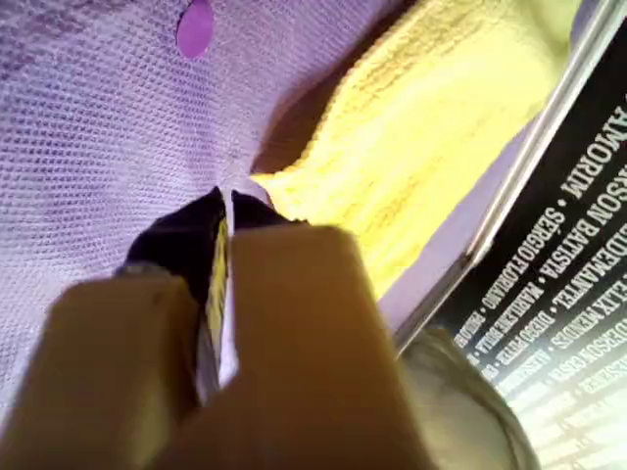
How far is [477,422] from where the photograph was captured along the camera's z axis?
89.8cm
